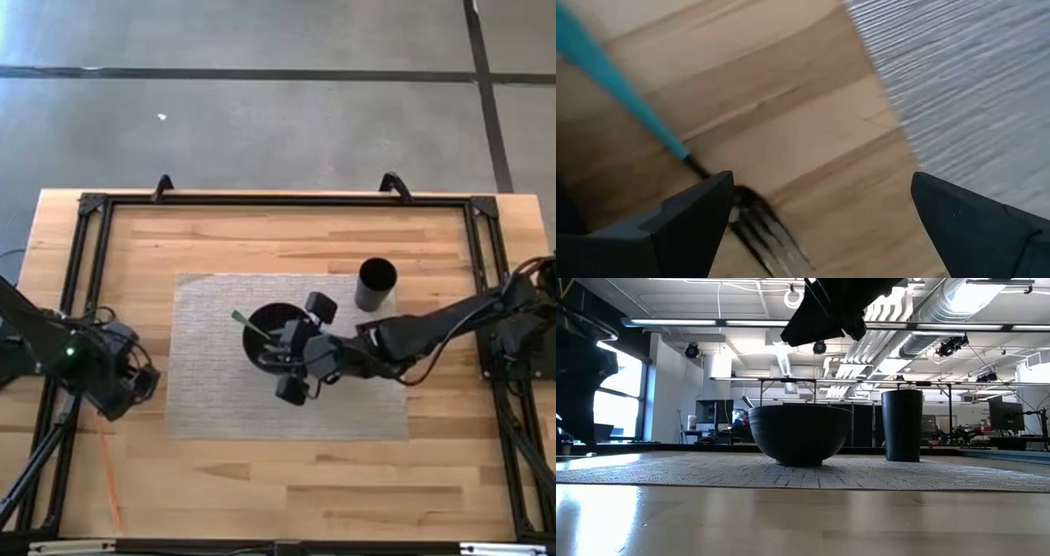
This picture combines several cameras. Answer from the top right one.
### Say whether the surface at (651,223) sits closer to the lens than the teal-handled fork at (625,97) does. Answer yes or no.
yes

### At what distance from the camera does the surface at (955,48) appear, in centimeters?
approximately 14.3 centimeters

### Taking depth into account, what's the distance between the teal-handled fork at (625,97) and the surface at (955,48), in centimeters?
approximately 17.9 centimeters

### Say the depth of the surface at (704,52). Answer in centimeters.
approximately 12.6 centimeters

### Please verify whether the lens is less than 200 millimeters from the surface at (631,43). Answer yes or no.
yes

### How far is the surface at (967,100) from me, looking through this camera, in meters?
approximately 0.145 meters

